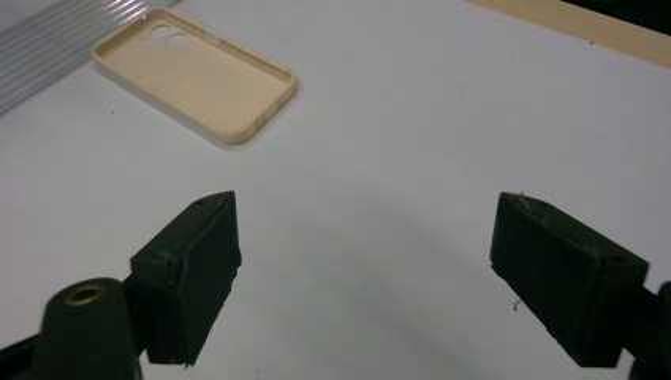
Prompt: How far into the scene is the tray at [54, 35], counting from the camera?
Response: 30.7 cm

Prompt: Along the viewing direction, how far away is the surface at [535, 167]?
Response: 23.6 cm

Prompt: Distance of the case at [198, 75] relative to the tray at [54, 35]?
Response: 14.8 cm

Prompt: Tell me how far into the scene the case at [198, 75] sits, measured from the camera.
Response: 28.2 cm

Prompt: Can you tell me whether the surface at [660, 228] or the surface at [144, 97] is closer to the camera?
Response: The surface at [660, 228]

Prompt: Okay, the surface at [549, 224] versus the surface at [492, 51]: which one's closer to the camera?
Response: The surface at [549, 224]

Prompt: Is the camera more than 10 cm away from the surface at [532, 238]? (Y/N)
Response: N

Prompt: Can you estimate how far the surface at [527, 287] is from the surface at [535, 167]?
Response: 18.7 cm

